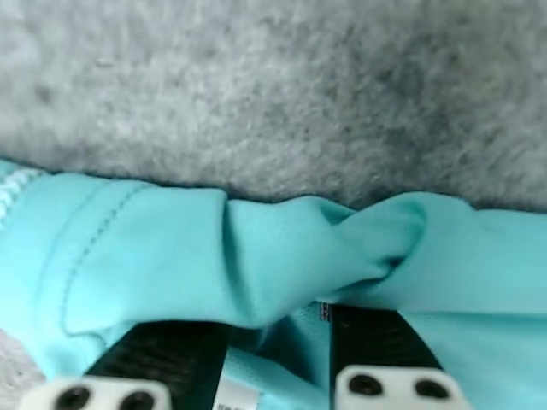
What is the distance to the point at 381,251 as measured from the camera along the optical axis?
10.1 centimetres

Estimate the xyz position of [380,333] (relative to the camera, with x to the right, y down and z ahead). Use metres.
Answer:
(0.027, 0.031, 0.091)

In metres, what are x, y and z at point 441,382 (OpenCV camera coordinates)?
(0.034, 0.035, 0.074)

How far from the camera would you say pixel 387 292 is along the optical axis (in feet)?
0.334

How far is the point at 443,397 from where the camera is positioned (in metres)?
0.073

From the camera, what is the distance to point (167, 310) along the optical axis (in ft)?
0.321

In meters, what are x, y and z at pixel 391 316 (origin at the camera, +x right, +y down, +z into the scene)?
(0.032, 0.029, 0.098)

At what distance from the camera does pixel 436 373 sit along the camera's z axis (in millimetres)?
77

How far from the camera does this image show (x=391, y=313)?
10.0 cm

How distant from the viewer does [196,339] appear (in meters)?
0.093

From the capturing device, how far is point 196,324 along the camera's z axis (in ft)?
0.324

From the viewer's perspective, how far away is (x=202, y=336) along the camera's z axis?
0.094 m
